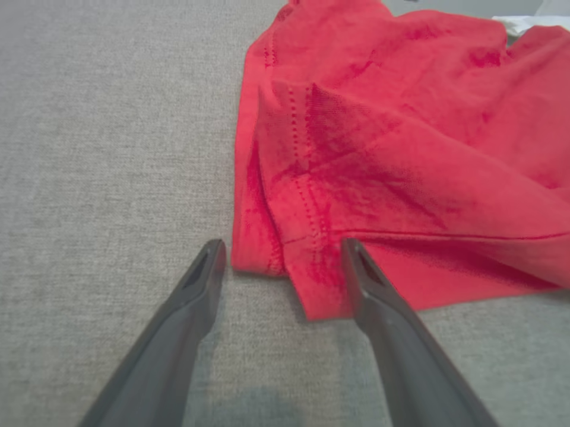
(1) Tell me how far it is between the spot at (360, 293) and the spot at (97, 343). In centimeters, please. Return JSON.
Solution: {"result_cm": 8.7}
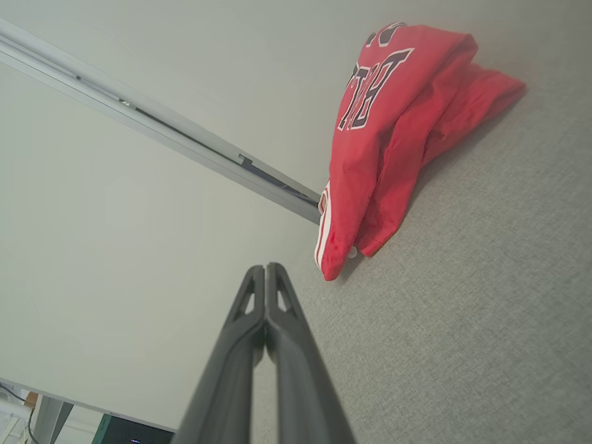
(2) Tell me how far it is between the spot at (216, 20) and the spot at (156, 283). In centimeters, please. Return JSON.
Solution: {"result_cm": 64.4}
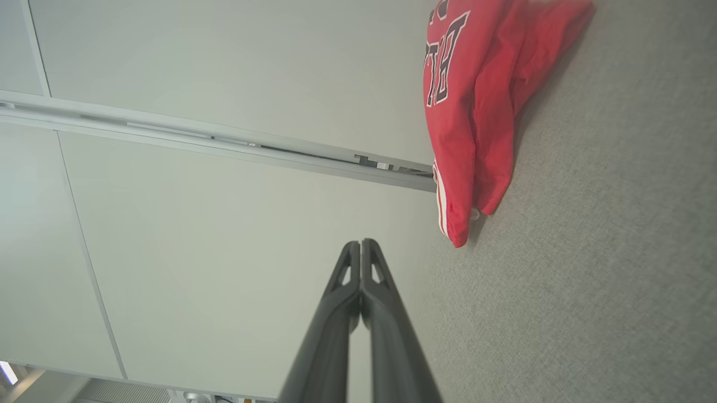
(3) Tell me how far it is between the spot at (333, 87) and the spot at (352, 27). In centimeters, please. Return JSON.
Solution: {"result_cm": 13.3}
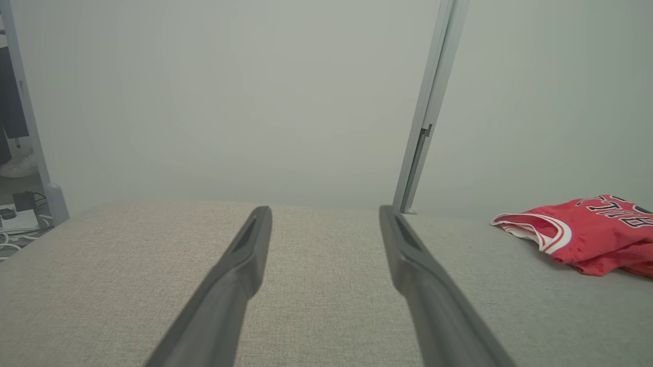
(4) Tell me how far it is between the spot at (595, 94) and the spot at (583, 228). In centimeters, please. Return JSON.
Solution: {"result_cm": 59.9}
